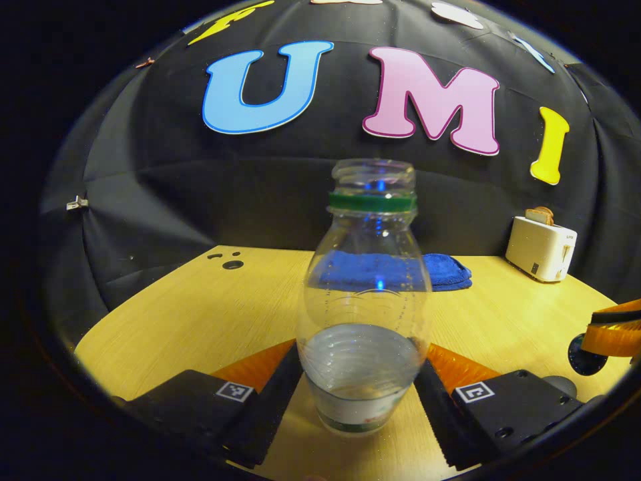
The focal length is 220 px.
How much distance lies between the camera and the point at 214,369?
178 millimetres

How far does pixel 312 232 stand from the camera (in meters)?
0.502

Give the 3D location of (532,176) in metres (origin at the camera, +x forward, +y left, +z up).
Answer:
(0.345, -0.566, 0.212)

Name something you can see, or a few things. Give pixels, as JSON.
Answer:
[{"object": "uncapped water bottle", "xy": [361, 314]}]

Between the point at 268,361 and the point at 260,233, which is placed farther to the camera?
the point at 260,233

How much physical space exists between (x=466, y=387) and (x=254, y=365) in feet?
0.388

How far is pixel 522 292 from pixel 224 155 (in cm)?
72.7

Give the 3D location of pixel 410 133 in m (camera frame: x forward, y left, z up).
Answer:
(0.360, -0.170, 0.248)

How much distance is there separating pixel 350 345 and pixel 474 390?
71mm

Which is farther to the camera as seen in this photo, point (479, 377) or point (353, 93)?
point (353, 93)

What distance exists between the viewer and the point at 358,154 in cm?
39.7

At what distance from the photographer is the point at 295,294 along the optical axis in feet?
1.149

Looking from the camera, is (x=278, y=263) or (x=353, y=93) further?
(x=278, y=263)

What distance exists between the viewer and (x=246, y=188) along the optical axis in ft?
1.491

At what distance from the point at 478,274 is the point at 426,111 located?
1.404ft

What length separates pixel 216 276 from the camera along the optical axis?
408mm

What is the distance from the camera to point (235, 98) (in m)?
0.348

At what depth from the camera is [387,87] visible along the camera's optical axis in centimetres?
32.0
